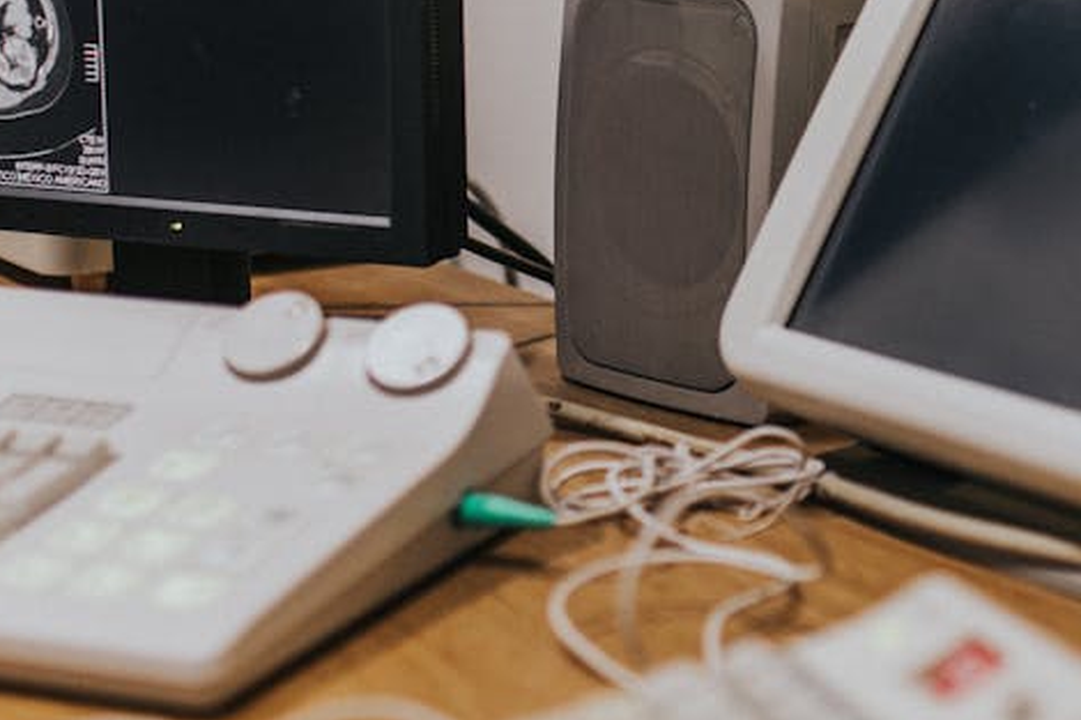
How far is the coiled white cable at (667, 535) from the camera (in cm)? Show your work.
Edge pixels: (545, 472), (825, 472)
Physical size ≈ 11.6 cm
Size in pixels = 825 - 545 = 280 px
Focal length ≈ 2110 px
Depth = focal length · physical size / size in pixels = 2110 · 11.6 / 280 = 87.4 cm
